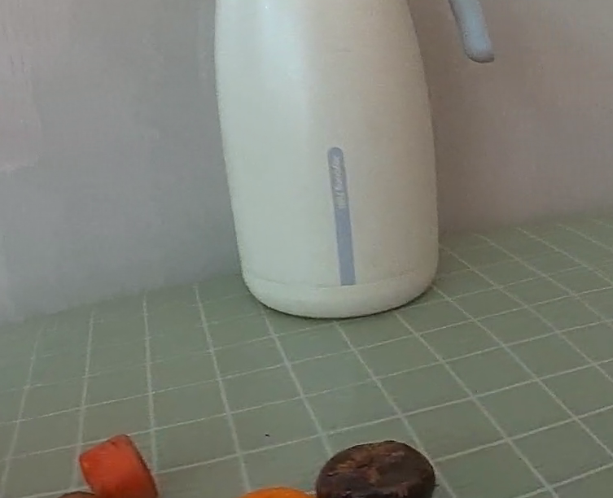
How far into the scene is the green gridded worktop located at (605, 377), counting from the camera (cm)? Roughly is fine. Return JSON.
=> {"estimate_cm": 27}
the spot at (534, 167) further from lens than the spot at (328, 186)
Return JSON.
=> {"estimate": true}
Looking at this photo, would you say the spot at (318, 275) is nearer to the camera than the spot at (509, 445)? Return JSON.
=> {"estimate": false}
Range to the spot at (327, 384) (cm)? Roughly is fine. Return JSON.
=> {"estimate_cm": 29}
